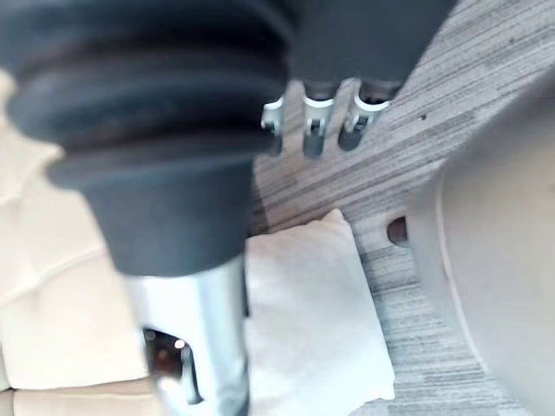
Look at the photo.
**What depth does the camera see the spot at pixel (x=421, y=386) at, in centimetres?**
51.3

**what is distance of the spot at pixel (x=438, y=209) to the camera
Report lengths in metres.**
0.166

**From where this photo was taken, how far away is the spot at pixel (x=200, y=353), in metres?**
0.086

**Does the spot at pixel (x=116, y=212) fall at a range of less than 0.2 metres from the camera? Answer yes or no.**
Yes.

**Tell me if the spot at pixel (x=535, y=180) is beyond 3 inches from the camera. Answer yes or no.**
Yes.

